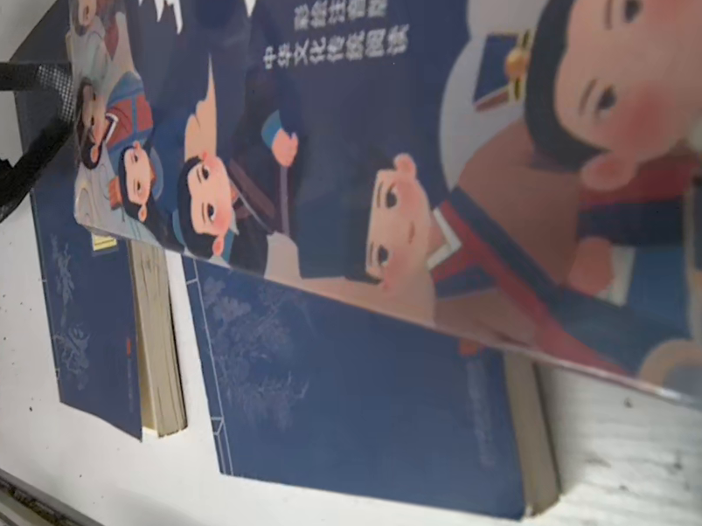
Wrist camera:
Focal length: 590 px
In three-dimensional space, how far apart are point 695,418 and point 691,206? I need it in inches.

2 in.

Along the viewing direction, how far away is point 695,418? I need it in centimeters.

12 cm.

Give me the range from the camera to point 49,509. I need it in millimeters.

400 mm.

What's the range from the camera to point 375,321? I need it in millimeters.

152 mm.

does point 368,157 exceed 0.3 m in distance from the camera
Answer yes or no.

No.

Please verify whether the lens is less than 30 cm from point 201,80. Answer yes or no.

Yes.

